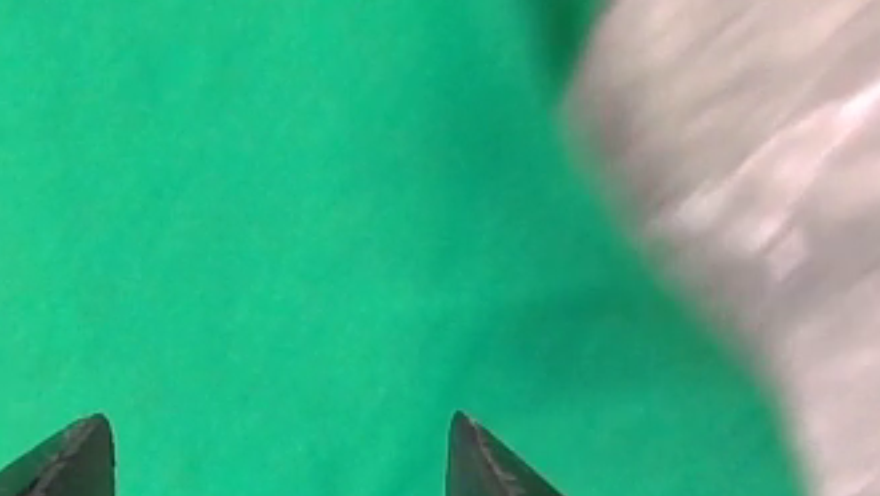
Prompt: What direction, left or right, puts the gripper in line with the green cloth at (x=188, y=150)?
Response: left

Prompt: From the fingertips, how far forward (along the gripper axis) is the green cloth?
Response: about 9.5 centimetres

